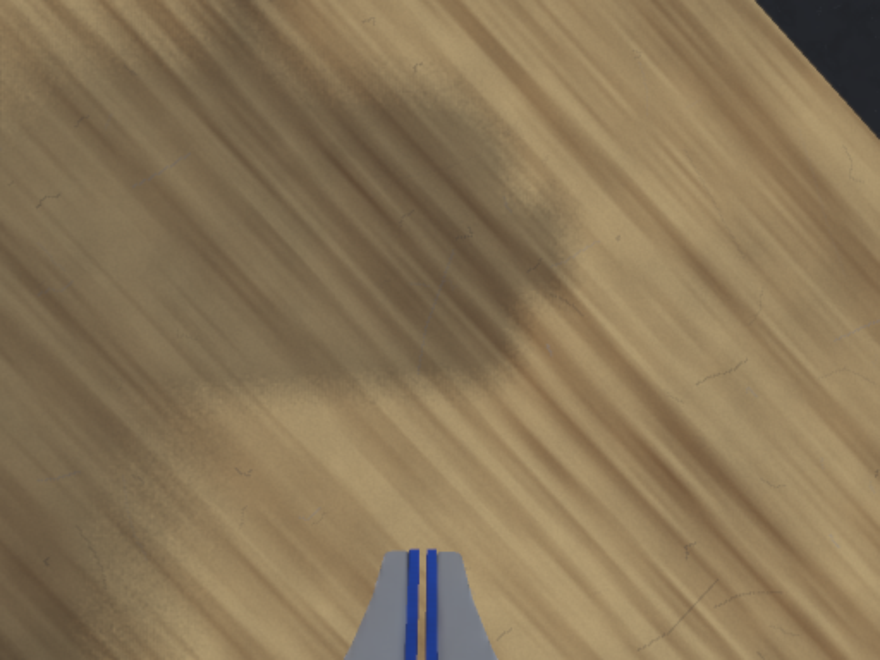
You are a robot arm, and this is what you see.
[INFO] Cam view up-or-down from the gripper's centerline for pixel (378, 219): up
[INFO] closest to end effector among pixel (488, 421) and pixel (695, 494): pixel (488, 421)
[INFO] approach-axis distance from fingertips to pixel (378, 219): 118 millimetres
